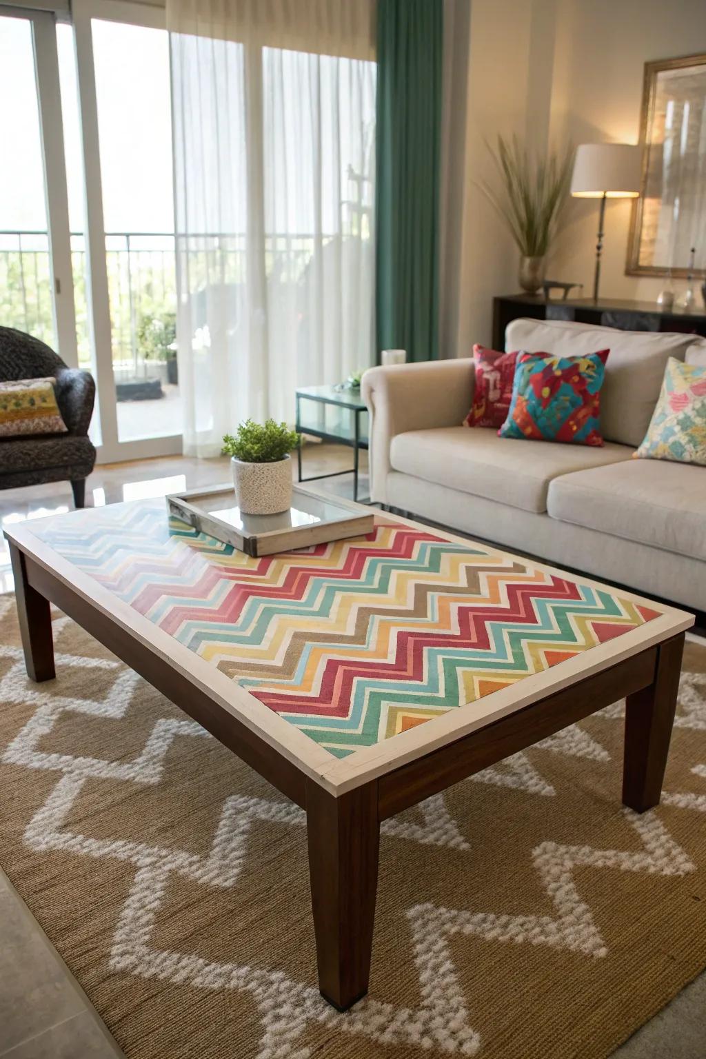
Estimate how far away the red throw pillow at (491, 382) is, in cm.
361.3
